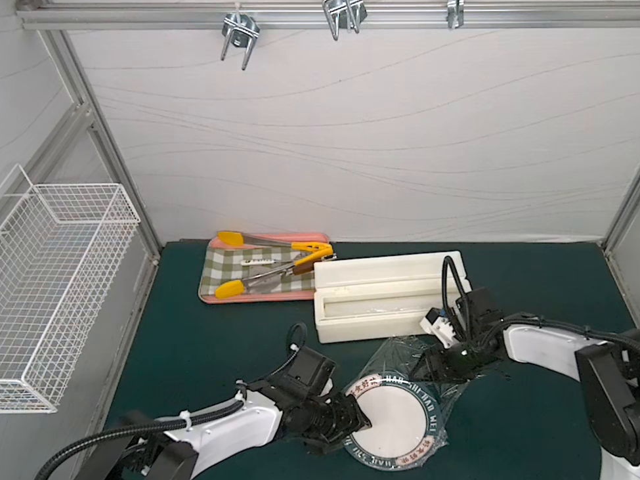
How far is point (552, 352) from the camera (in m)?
0.64
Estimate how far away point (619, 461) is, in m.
0.55
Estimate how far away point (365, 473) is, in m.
0.86
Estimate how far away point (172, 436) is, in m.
0.48
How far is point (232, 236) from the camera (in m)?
1.23
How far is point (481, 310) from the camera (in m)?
0.83
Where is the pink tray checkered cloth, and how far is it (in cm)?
(260, 269), 117.3 cm
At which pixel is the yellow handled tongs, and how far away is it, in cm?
(304, 256), 116.7 cm
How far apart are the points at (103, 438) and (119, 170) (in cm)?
79.5
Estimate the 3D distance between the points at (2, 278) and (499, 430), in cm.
84.3
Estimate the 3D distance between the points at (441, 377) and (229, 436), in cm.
43.1
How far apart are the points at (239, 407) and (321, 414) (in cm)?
21.1
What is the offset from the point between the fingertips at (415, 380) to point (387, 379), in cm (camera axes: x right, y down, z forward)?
-5.6, 0.0, 0.8
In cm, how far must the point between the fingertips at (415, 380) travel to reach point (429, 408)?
6.1
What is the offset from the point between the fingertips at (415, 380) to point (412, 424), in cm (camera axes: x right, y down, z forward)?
-1.1, 7.4, -5.0
